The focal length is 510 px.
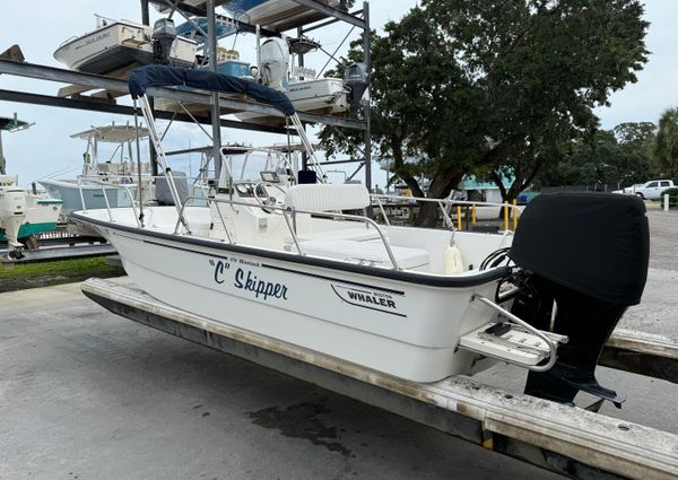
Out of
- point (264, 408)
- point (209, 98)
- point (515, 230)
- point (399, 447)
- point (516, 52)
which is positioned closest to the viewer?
point (515, 230)

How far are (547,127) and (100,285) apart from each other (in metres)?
14.4

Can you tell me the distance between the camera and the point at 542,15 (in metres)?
15.4

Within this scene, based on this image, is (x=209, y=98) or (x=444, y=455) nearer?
(x=444, y=455)

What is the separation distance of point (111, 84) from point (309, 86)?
15.4 ft

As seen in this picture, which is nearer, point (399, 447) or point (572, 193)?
point (572, 193)

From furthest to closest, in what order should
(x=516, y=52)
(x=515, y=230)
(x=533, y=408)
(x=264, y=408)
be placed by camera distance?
(x=516, y=52)
(x=264, y=408)
(x=515, y=230)
(x=533, y=408)

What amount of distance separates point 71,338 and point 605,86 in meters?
15.2

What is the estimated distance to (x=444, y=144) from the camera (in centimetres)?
1631

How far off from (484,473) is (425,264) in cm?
137

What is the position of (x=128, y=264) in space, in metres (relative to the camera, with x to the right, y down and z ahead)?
(-1.99, 0.23, 4.82)

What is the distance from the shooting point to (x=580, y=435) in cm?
202

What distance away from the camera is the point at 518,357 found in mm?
2412

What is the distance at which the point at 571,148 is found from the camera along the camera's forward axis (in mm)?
20938

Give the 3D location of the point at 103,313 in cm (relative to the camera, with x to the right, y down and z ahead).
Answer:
(-307, 96, 666)

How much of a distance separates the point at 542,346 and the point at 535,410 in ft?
1.29

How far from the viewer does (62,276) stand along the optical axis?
30.8ft

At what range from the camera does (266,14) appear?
11523 mm

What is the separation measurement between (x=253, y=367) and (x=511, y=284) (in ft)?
8.39

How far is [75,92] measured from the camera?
27.3 ft

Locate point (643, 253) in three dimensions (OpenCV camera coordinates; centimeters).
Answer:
(135, 6, 226)

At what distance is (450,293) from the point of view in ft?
8.05

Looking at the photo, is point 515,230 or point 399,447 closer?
point 515,230
